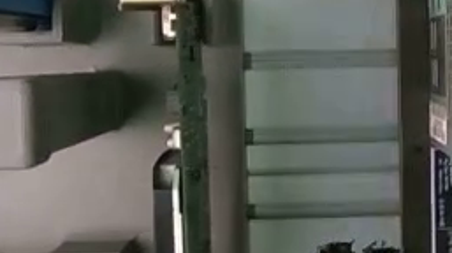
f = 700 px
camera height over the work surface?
360 mm
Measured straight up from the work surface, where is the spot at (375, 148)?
0 mm
